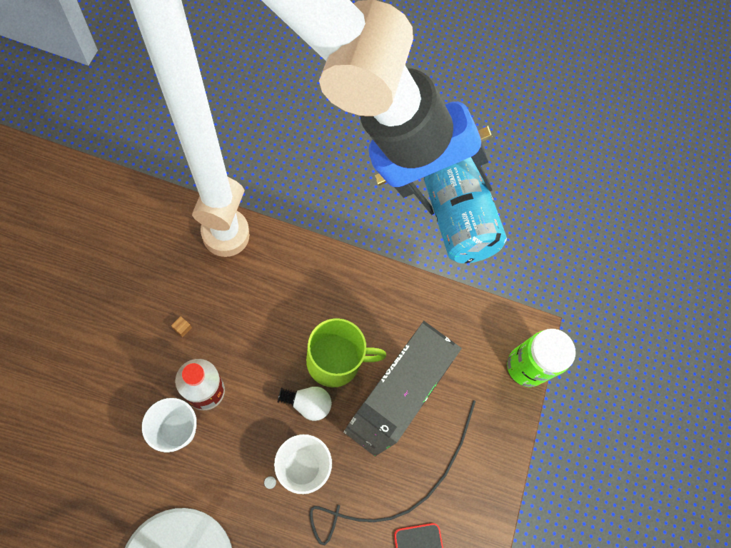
**Question:** quick q: the bulb seen at (308, 402) under 2 metres from the cam? Answer in JSON.
**Answer:** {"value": true}

**Question:** What's the range from the camera to the jar seen at (541, 357)? In m, please. Answer in JSON.
**Answer:** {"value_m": 0.98}

**Question:** Give me the range from the camera to the cube seen at (181, 326). In m, please. Answer in JSON.
**Answer:** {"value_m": 1.04}

**Question:** So how far away from us is the cup seen at (169, 424) in this picture? In m, please. Answer in JSON.
**Answer:** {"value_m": 1.00}

